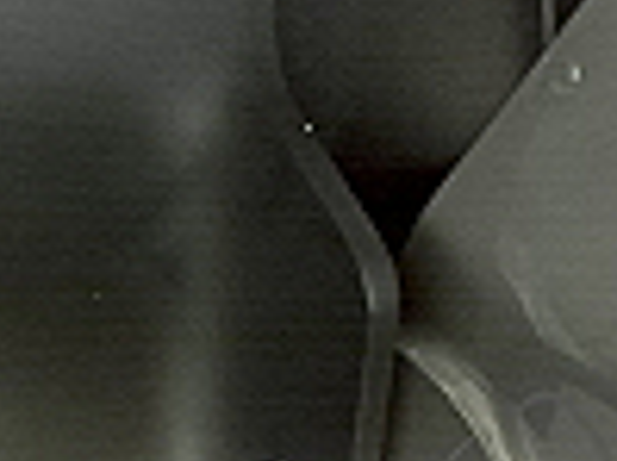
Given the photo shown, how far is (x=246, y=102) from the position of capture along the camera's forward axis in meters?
0.145

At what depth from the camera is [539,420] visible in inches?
4.83

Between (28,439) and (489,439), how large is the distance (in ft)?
0.357

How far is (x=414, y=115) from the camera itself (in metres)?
0.233

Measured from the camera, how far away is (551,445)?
12.1 centimetres

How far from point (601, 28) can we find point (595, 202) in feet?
0.120

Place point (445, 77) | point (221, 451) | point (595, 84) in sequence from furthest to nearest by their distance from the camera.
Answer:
1. point (445, 77)
2. point (221, 451)
3. point (595, 84)

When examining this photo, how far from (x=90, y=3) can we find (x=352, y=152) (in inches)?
4.48

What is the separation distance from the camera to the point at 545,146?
0.403 feet

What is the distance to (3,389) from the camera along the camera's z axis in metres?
0.127

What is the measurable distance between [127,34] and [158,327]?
0.069 m

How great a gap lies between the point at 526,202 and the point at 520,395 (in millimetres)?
45

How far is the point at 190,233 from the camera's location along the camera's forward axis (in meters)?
0.142

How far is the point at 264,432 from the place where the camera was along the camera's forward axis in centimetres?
14.9

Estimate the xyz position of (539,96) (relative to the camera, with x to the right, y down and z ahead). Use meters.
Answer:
(0.052, -0.030, 0.124)

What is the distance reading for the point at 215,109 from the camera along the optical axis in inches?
5.59

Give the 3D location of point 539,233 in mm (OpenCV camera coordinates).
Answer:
(52, 1, 123)

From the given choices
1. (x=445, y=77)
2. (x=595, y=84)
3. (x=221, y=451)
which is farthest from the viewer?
(x=445, y=77)

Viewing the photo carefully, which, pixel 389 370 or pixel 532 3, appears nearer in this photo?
pixel 389 370

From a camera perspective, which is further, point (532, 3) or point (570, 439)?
point (532, 3)

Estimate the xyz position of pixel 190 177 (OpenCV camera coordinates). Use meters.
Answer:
(-0.029, -0.013, 0.140)

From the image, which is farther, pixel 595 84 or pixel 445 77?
pixel 445 77

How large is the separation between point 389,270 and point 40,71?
0.086 m
